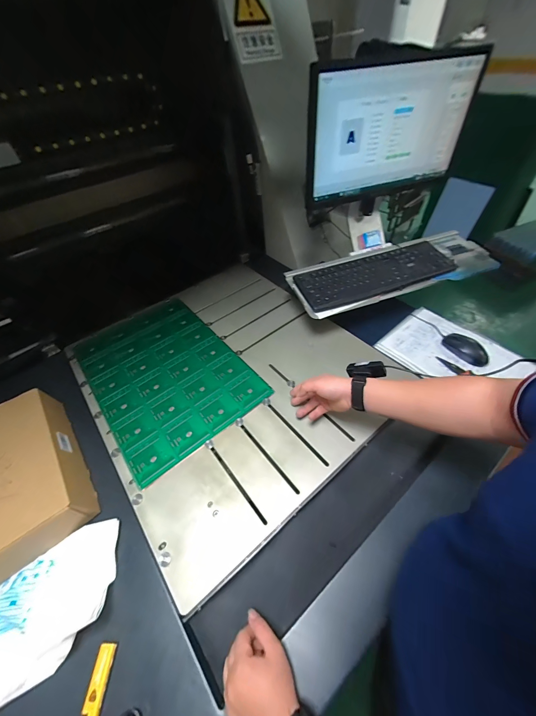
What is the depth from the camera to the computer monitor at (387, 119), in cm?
64.4
